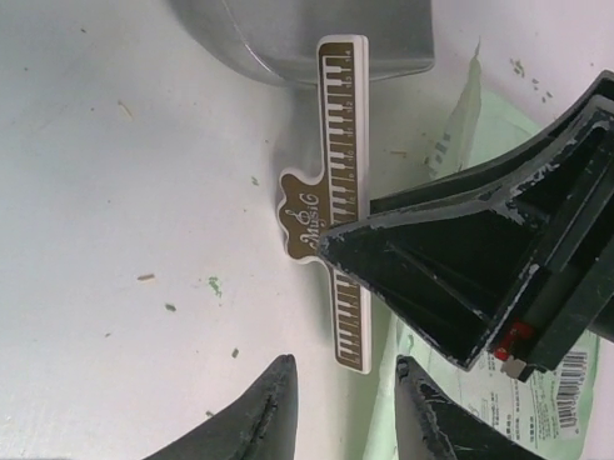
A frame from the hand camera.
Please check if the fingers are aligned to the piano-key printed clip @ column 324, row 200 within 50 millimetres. Yes
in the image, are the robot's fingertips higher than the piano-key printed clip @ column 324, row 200 No.
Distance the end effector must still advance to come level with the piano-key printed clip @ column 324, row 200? 9.9 centimetres forward.
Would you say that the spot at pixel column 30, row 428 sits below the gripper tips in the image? Yes.
